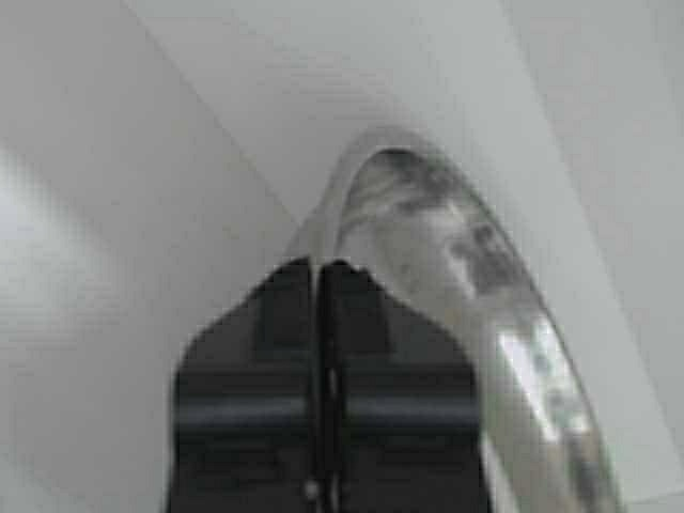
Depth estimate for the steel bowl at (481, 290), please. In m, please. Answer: Approximately 0.351 metres
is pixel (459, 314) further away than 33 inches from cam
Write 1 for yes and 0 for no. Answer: 0
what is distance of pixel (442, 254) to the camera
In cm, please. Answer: Approximately 34.0 centimetres
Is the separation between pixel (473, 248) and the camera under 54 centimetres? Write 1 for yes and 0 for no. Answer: 1
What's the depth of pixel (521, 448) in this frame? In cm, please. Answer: Approximately 36.1 centimetres
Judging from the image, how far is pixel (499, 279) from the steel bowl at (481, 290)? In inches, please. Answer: Approximately 0.4 inches
